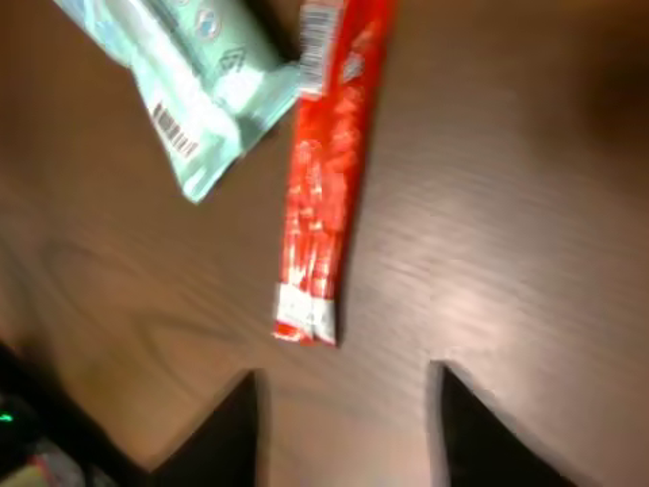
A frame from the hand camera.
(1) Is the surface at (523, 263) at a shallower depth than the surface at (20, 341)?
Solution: Yes.
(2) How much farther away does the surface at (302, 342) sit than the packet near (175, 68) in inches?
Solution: Estimated 1.9 inches.
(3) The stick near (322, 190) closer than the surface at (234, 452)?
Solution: No.
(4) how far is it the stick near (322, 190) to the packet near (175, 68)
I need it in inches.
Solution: That's roughly 3.0 inches.
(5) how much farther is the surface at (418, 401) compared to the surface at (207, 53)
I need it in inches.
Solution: by 1.0 inches
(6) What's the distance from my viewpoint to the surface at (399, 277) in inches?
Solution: Roughly 7.1 inches from the viewpoint.
